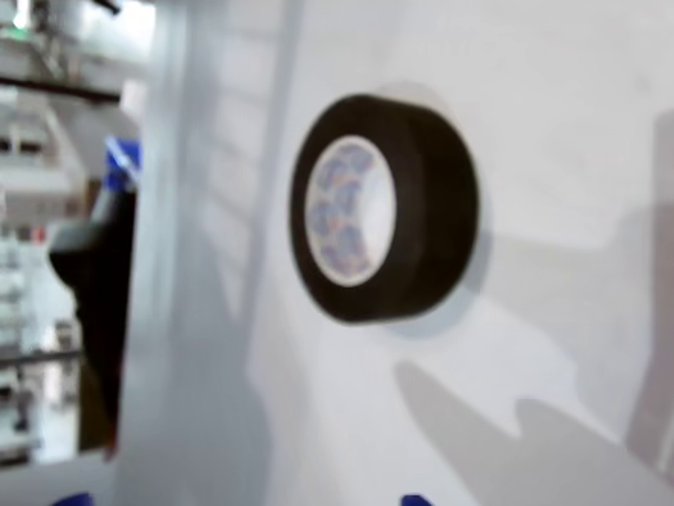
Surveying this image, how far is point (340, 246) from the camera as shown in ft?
0.572

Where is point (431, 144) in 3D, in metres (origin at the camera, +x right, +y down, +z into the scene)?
(0.024, -0.028, 0.132)

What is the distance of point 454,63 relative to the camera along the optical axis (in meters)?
0.138

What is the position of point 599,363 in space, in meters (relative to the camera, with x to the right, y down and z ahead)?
(0.055, 0.023, 0.108)

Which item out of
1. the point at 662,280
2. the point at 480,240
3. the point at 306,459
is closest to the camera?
the point at 662,280

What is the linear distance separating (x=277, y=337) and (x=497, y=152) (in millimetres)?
145

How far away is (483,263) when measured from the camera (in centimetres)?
13.3

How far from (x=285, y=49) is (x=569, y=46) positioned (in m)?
0.141

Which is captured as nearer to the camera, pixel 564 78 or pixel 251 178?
pixel 564 78

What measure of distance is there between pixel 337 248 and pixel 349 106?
0.046 metres

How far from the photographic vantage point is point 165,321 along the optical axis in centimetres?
39.6

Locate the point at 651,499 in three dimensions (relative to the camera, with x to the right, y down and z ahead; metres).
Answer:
(0.061, 0.048, 0.100)

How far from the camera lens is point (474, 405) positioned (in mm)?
139

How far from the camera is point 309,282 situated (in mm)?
175

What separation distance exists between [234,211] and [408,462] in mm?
161

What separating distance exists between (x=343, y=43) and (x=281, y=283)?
10.3cm

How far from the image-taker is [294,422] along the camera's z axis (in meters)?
0.230

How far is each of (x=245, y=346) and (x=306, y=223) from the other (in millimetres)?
116

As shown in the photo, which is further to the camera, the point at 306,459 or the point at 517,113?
the point at 306,459

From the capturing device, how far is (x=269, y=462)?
10.00 inches

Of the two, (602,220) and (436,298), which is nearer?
(602,220)

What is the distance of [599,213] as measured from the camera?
105 millimetres

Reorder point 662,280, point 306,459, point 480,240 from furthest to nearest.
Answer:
point 306,459, point 480,240, point 662,280
